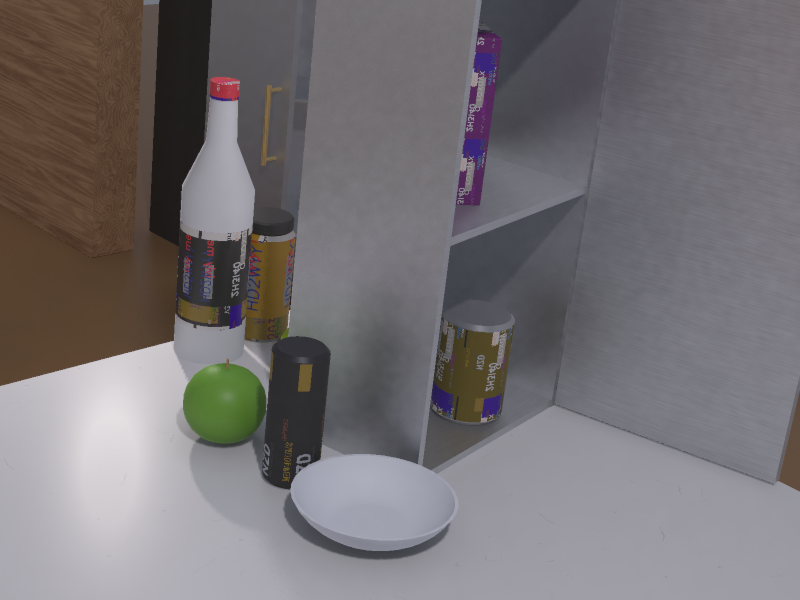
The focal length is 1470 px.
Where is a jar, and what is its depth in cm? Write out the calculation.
Location: (270, 274)
Endpoints: (265, 341), (275, 208)
Apparent size = √((275 - 265)² + (341 - 208)²) = 133 px
Physical size ≈ 14.9 cm
Distance from the camera = focal length × physical size / apparent size = 1470 × 14.9 / 133 = 164.7 cm
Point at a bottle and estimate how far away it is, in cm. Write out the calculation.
Location: (215, 239)
Endpoints: (180, 218), (252, 223)
Apparent size = √((252 - 180)² + (223 - 218)²) = 72 px
Physical size ≈ 7.4 cm
Distance from the camera = focal length × physical size / apparent size = 1470 × 7.4 / 72 = 151.1 cm
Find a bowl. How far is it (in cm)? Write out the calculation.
Location: (374, 501)
Endpoints: (294, 502), (457, 502)
Apparent size = 457 - 294 = 163 px
Physical size ≈ 14.4 cm
Distance from the camera = focal length × physical size / apparent size = 1470 × 14.4 / 163 = 129.9 cm
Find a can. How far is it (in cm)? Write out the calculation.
Location: (472, 362)
Endpoints: (463, 423), (480, 300)
Apparent size = √((480 - 463)² + (423 - 300)²) = 124 px
Physical size ≈ 12.6 cm
Distance from the camera = focal length × physical size / apparent size = 1470 × 12.6 / 124 = 149.4 cm
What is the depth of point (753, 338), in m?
1.423
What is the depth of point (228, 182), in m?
1.506
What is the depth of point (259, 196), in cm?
301.3
